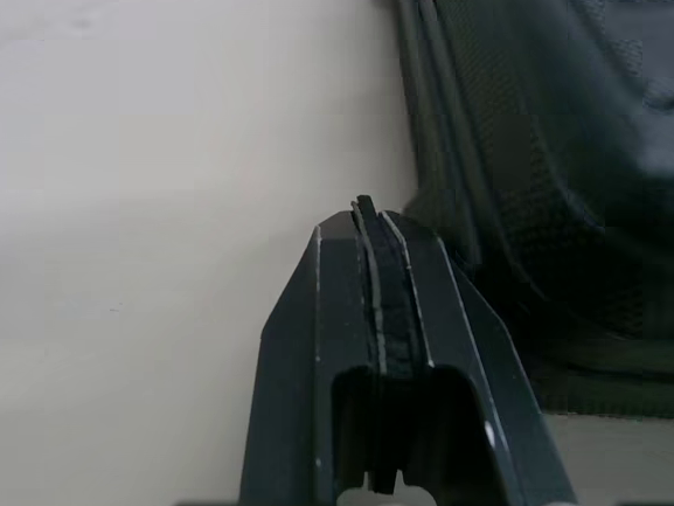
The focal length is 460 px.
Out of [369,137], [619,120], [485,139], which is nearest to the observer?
[619,120]

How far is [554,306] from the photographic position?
0.205ft

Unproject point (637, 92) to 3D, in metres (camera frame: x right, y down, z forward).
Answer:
(0.040, -0.021, 0.060)

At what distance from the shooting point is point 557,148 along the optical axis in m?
0.061

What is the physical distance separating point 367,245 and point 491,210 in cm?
2.0

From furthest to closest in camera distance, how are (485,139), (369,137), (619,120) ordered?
1. (369,137)
2. (485,139)
3. (619,120)

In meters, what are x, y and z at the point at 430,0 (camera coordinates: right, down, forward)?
(0.026, -0.070, 0.124)

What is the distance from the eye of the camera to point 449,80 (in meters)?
0.097

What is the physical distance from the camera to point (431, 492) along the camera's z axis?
62 millimetres

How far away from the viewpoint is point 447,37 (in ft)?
0.351

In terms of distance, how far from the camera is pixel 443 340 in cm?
5.8

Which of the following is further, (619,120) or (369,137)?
(369,137)

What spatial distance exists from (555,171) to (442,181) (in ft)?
0.085

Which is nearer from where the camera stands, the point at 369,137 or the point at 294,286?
the point at 294,286

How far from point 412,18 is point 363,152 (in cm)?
4.0

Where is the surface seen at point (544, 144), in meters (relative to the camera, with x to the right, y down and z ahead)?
(0.029, -0.015, 0.063)

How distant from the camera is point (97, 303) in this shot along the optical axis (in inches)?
3.90

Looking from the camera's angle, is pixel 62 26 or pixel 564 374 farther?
pixel 62 26

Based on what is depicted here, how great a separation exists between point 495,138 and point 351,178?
50mm

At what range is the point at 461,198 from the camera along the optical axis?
0.077m

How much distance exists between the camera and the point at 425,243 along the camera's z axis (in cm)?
7.2

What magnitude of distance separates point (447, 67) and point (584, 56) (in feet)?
0.133
